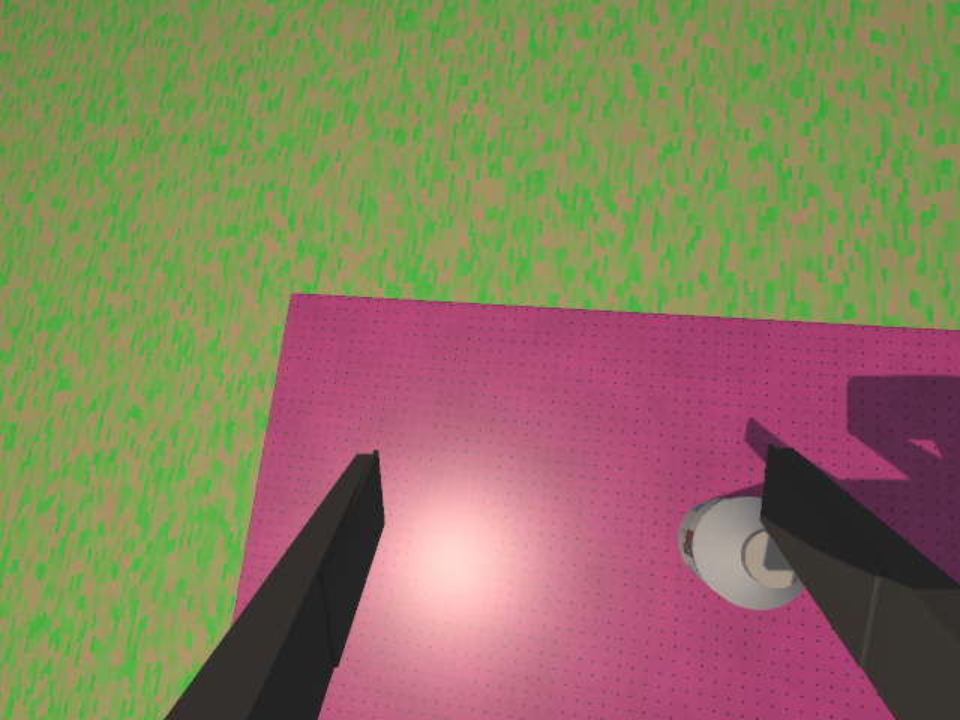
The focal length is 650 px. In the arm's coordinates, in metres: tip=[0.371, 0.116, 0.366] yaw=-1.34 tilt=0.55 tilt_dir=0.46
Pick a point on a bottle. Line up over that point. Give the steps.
Bottle: pixel (735, 549)
Spot straight below the gripper: (602, 501)
Error right in the picture ≈ 0.076 m
Error up in the picture ≈ -0.030 m
Picture right, in the arm's axes = (cos(yaw), sin(yaw)) = (cos(-1.34), sin(-1.34)) = (0.229, -0.973)
Picture up, in the arm's axes = (-sin(yaw), cos(yaw)) = (0.973, 0.229)
Move = error right · picture right + error up · picture up = 0.076 · (0.229, -0.973) + (-0.030) · (0.973, 0.229) = (-0.012, -0.081) m
Goal = tip + move = (0.371, 0.116) + (-0.012, -0.081) = (0.359, 0.035) m
Length of the move = √((-0.012)² + (-0.081)²) = 0.082 m
Lined up to begin with (within 0.02 m)? 0.082 ≥ 0.02, so no
